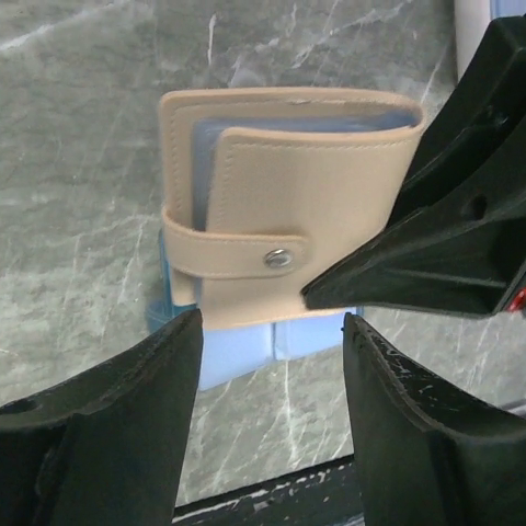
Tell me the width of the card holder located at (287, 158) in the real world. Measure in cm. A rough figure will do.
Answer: About 8 cm
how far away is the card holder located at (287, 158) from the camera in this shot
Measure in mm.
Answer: About 133 mm
